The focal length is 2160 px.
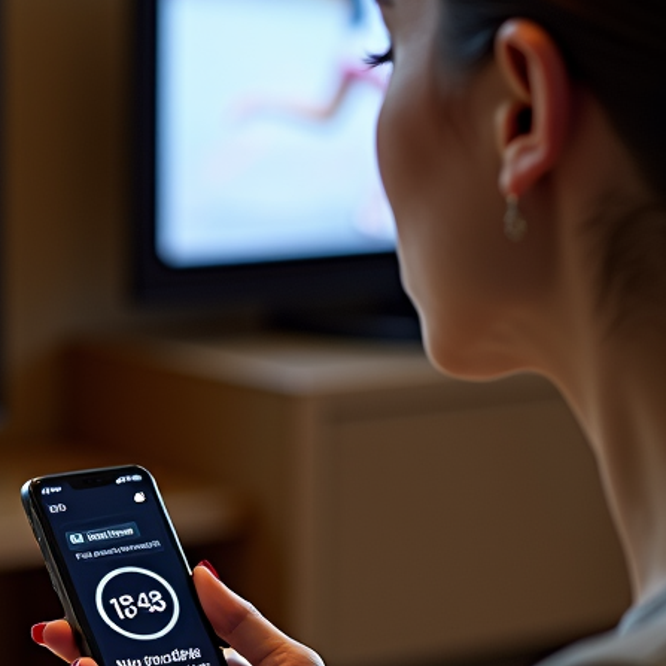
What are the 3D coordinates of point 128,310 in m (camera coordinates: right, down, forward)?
(-0.32, -0.04, 3.35)

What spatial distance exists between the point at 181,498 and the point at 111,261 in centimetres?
50

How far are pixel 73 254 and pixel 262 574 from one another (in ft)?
2.03

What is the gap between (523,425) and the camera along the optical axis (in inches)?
125

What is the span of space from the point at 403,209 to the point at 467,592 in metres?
2.21

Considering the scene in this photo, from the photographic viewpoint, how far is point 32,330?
327 centimetres

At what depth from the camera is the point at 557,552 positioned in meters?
3.24

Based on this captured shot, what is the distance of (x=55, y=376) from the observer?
332 cm

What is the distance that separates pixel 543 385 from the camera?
10.5ft

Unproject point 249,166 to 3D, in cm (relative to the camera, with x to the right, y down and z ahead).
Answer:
(-12, -25, 323)

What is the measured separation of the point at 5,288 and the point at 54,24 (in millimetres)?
396

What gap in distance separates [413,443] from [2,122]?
2.39 ft

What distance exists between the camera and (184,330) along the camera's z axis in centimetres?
340

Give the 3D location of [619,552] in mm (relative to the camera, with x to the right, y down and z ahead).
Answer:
(436, 334, 3312)

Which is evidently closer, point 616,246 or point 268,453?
point 616,246

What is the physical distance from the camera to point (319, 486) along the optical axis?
9.69 feet

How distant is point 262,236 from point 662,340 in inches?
94.8

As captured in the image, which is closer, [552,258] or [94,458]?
[552,258]

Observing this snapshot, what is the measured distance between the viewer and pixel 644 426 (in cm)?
88

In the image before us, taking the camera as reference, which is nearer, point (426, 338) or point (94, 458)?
point (426, 338)

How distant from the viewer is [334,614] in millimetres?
2994
